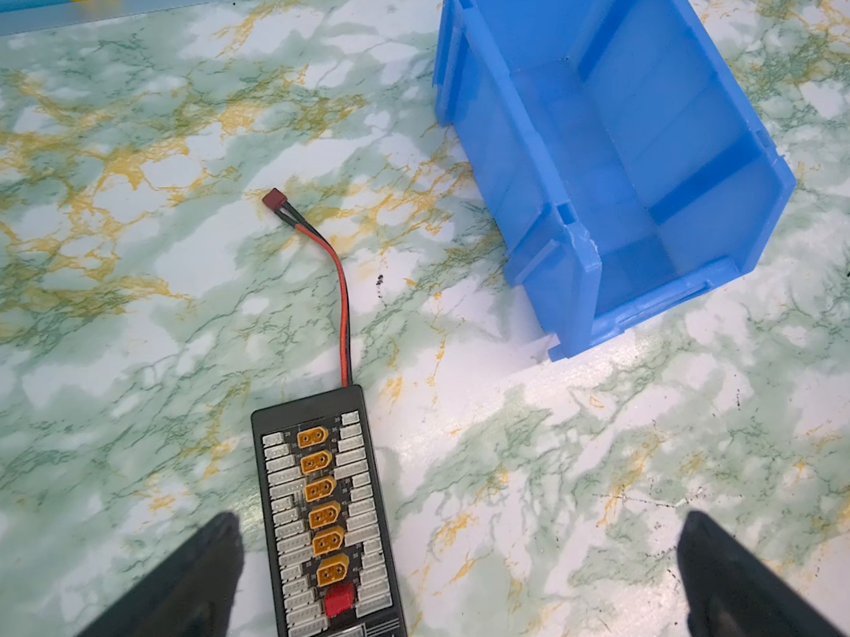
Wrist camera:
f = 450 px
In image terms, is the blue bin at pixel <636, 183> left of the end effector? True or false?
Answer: false
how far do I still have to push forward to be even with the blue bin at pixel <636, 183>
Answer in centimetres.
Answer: 30.9 cm or so.
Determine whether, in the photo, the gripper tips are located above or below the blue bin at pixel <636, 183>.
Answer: In the photo, the gripper tips are below the blue bin at pixel <636, 183>.
